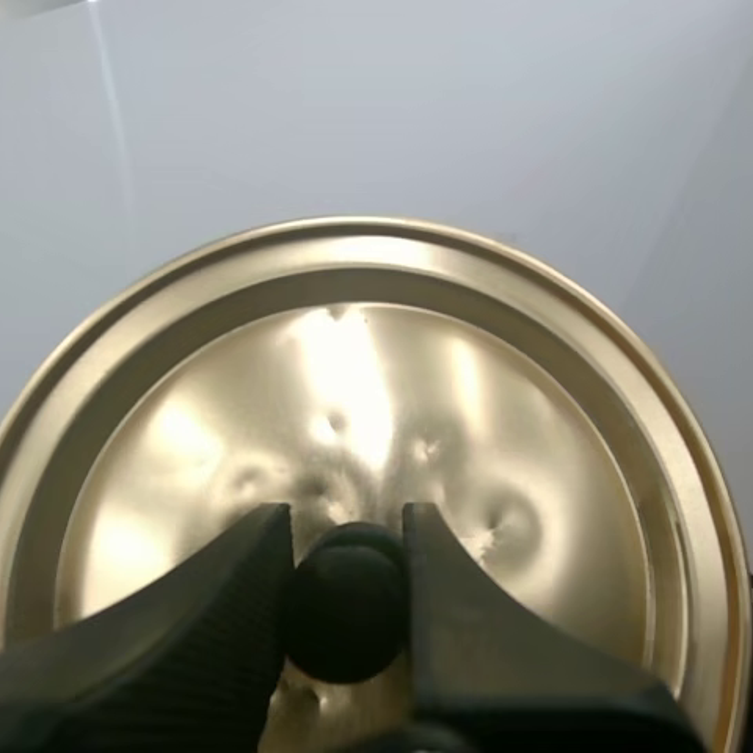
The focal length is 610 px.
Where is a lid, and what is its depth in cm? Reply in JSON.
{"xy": [347, 369], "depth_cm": 15.0}
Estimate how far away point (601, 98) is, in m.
0.555
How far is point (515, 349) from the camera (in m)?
0.151
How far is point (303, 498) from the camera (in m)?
0.144
